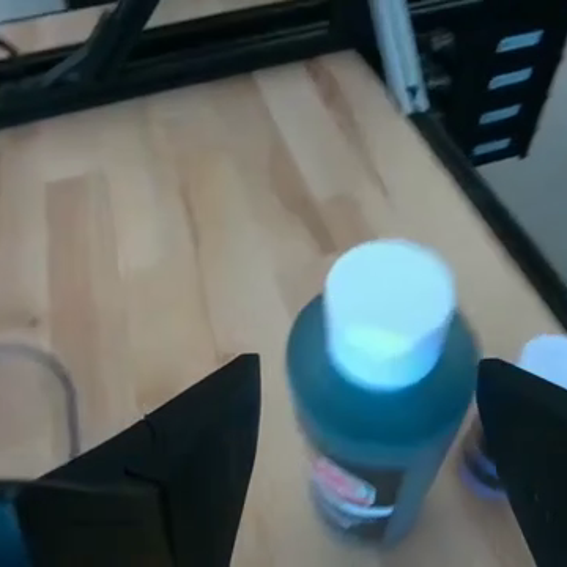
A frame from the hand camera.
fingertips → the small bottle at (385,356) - 0.7 cm
